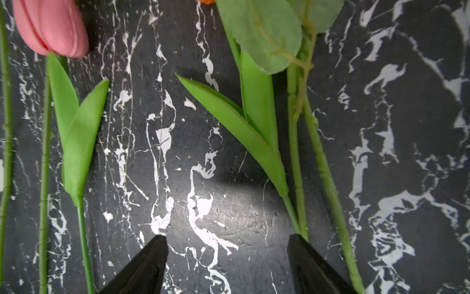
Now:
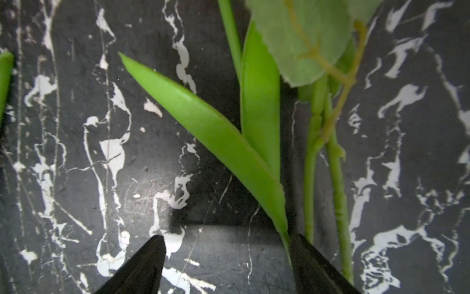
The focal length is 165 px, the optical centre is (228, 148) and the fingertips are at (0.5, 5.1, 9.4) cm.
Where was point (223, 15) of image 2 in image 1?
[228, 37]
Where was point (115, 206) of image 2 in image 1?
[164, 178]
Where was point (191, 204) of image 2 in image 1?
[217, 175]
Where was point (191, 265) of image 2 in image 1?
[218, 227]
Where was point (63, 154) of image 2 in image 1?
[133, 141]
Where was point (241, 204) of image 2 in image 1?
[255, 173]
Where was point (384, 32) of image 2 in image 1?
[359, 27]
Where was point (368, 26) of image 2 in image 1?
[343, 25]
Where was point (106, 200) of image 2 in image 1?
[159, 173]
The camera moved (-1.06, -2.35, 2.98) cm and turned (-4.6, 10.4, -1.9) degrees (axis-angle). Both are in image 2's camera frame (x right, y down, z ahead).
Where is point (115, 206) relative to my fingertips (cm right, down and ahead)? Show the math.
In image 1: (164, 178)
Lens distortion: small
Corrected for the turn = (164, 178) rotated by (4.6, -10.4, 1.9) degrees = (127, 164)
Disparity in y = 164 - 206 = -42 px
Pixels from centre = 164 - 148 = 16 px
Depth = (focal length * move down - pixels from centre * move ahead) / disparity = (165 * (-2.35) - 16 * 2.98) / (-42) = (-387.75 - 47.68) / (-42) = -435.43 / (-42) = 10.4 cm
Right of the camera ~ -7.1 cm
Down from the camera ~ 3.4 cm
From the fingertips = (right, down, depth) - fingertips = (-7.1, 3.4, 10.4) - (0.5, 5.1, 9.4) = (-7.6, -1.7, 1.0) cm
If I closed now, would that point be between the fingertips? no
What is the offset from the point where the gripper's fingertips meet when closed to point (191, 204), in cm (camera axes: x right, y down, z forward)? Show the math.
In image 1: (217, 175)
Lens distortion: small
Corrected for the turn = (217, 175) rotated by (4.6, -10.4, 1.9) degrees = (186, 161)
Disparity in y = 161 - 204 = -43 px
Pixels from centre = 161 - 148 = 13 px
Depth = (focal length * move down - pixels from centre * move ahead) / disparity = (165 * (-2.35) - 13 * 2.98) / (-43) = (-387.75 - 38.74) / (-43) = -426.49 / (-43) = 9.9 cm
Right of the camera ~ -2.2 cm
Down from the camera ~ 3.2 cm
From the fingertips = (right, down, depth) - fingertips = (-2.2, 3.2, 9.9) - (0.5, 5.1, 9.4) = (-2.7, -1.9, 0.5) cm
If I closed now, would that point be between the fingertips? maybe
